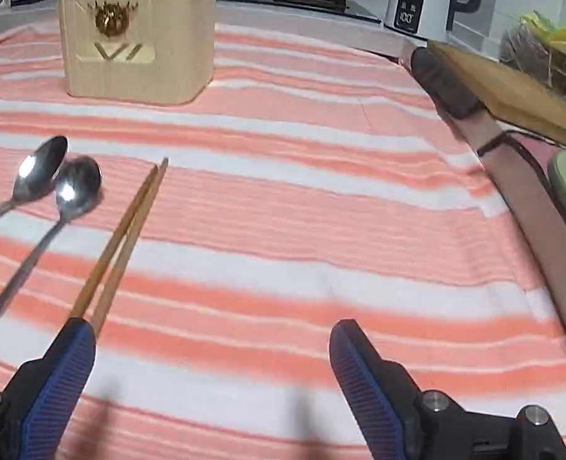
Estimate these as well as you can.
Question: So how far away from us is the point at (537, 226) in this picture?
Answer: It's roughly 9.6 in from the lens.

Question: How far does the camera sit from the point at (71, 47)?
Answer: Close to 13.2 in.

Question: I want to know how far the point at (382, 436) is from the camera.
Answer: About 3.1 in from the camera.

